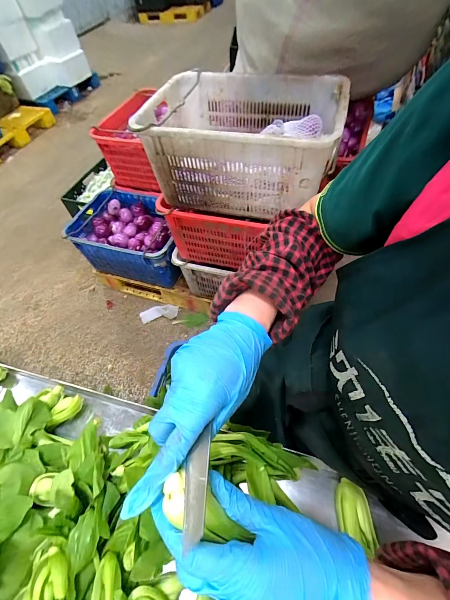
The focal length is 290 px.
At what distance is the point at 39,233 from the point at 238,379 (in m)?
2.398

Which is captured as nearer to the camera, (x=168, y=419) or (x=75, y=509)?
(x=168, y=419)

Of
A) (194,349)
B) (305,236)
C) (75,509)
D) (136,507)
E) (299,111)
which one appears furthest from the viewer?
(299,111)

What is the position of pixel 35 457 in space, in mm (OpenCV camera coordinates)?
(-295, 245, 447)

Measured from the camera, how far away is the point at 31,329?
1.652m

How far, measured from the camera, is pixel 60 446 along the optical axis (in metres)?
0.472

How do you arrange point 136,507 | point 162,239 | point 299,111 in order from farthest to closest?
point 162,239
point 299,111
point 136,507

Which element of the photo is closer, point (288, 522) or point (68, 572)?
point (288, 522)

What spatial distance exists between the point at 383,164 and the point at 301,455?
0.404 m

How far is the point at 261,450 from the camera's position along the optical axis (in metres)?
0.416

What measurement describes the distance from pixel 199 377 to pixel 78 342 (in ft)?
5.064

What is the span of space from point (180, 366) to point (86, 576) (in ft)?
1.172

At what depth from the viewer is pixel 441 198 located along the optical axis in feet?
0.593

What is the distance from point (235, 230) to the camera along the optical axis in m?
1.008

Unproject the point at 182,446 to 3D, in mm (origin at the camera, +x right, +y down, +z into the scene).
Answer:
(-33, 113, 222)

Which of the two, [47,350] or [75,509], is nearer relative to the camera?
[75,509]

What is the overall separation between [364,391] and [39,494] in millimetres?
484

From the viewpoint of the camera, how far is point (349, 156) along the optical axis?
113.4cm

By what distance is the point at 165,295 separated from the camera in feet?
5.158

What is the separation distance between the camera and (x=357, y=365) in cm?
24.6

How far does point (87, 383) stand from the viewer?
1.441 m

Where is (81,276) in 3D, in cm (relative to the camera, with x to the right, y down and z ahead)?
(-91.7, -14.7, 182.9)

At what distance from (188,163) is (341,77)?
20.39 inches
